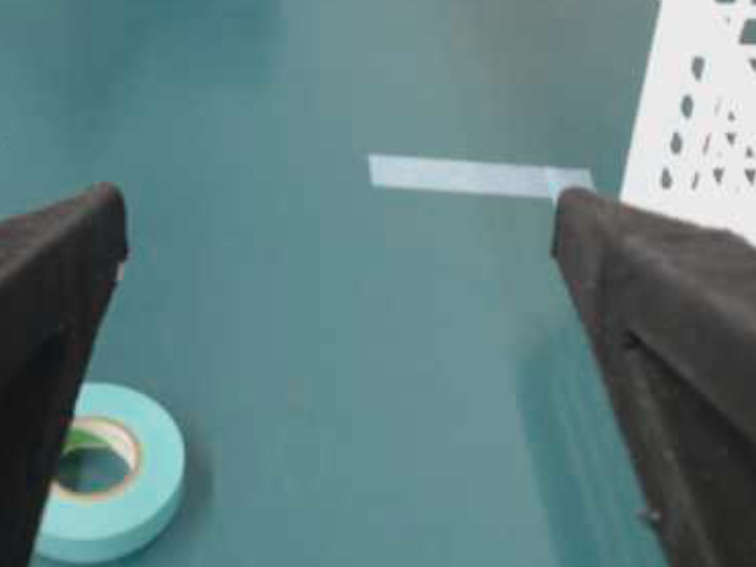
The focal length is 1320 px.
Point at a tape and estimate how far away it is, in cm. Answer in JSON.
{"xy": [90, 527], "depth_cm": 35.6}
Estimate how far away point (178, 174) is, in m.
0.489
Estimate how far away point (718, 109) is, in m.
0.375
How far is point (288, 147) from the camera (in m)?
0.508
